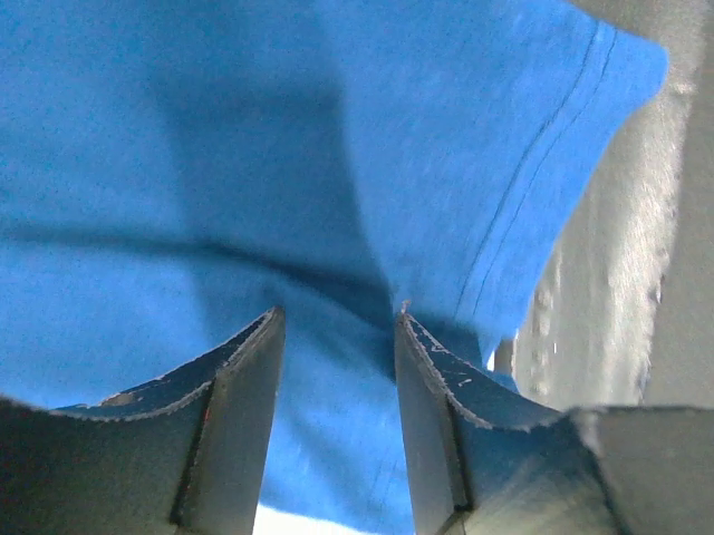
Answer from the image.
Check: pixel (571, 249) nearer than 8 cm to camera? no
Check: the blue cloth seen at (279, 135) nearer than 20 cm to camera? yes
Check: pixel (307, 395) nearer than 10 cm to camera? no
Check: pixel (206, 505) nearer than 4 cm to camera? no
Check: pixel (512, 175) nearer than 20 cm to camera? yes
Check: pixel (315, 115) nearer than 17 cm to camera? yes
